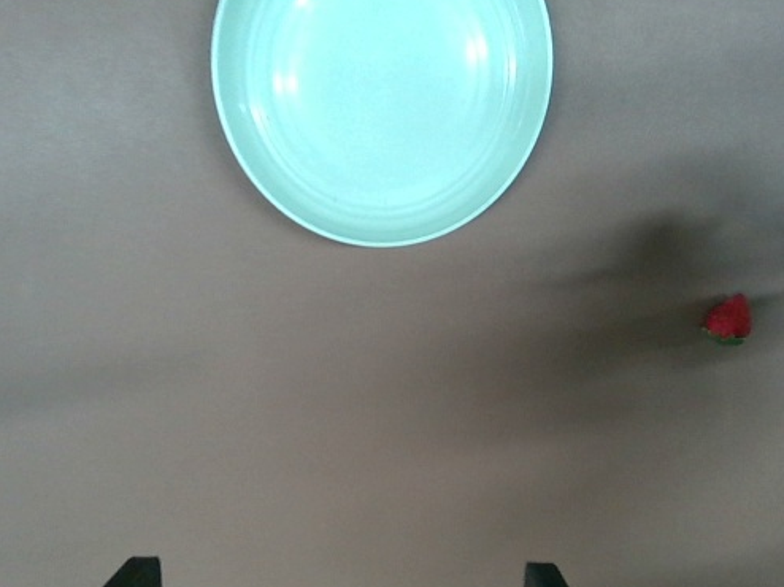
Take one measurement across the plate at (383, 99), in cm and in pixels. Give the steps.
Actual span ≈ 19.6 cm
Edges: (218, 111), (546, 111)
Apparent span = 546 - 218 = 328 px
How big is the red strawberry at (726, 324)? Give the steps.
Actual span ≈ 3.3 cm
Edges: (714, 337), (748, 303)
Apparent span = sqrt((748 - 714)^2 + (337 - 303)^2) = 48 px
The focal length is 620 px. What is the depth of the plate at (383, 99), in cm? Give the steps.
Depth = focal length * actual span / apparent span = 620 * 19.6 / 328 = 37.0 cm
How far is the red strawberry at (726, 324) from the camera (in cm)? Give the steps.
Depth = focal length * actual span / apparent span = 620 * 3.3 / 48 = 42.6 cm
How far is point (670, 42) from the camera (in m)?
0.383
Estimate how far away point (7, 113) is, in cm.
37.5
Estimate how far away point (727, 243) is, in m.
0.438
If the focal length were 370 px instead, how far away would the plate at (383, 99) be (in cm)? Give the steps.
Depth = focal length * actual span / apparent span = 370 * 19.6 / 328 = 22.1 cm
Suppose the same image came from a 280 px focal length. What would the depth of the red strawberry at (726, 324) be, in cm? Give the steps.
Depth = focal length * actual span / apparent span = 280 * 3.3 / 48 = 19.2 cm
